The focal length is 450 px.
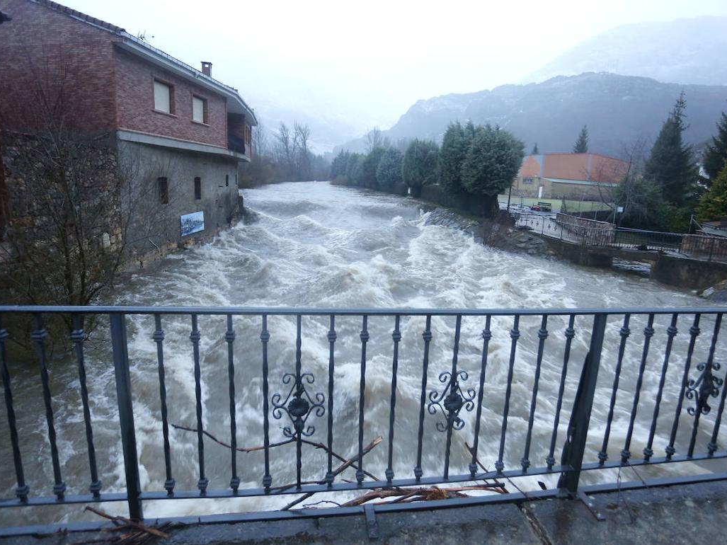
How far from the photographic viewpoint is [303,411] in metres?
2.17

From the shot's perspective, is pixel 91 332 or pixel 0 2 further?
pixel 0 2

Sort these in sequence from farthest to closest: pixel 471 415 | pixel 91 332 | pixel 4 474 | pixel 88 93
pixel 88 93, pixel 91 332, pixel 471 415, pixel 4 474

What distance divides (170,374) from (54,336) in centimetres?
180

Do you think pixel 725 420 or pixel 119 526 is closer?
pixel 119 526

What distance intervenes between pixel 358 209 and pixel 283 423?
2718 centimetres

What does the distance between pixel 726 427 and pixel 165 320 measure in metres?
10.1

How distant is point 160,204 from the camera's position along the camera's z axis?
14.3 metres

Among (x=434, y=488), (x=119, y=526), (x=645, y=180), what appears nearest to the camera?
(x=119, y=526)

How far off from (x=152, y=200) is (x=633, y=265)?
18657 millimetres

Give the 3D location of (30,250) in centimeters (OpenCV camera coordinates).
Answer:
(-491, -32, 707)

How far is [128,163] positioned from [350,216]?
1907cm

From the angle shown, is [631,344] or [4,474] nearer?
[4,474]

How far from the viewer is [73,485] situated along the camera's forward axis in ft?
16.4

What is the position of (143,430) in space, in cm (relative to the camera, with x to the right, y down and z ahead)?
(-286, 206, 613)

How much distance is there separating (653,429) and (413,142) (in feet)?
129

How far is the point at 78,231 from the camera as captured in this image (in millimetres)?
7380

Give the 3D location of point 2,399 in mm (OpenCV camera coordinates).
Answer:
(-5104, 1804, 6799)

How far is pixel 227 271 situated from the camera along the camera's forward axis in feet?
49.3

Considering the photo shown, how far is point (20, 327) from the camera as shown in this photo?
7053 millimetres

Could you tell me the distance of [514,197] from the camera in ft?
153

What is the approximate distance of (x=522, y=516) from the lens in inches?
83.8

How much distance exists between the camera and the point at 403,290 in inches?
549
